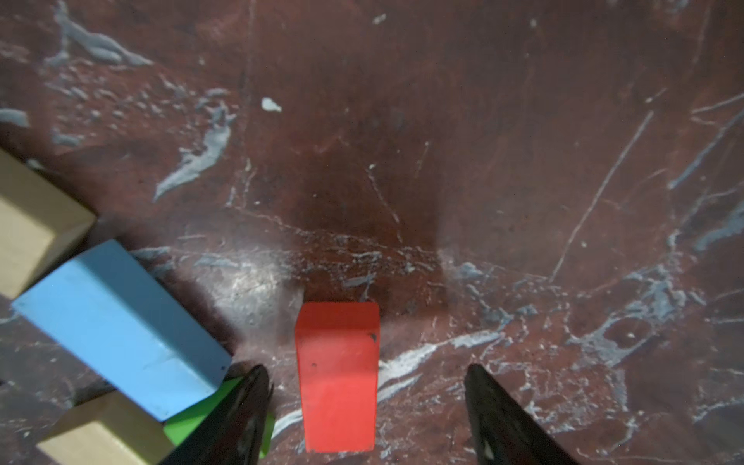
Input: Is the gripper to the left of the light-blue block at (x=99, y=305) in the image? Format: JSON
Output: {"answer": false}
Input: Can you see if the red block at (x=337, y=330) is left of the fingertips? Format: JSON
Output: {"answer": true}
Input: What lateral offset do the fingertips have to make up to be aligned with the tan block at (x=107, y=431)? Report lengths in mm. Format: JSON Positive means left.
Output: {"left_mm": 102}
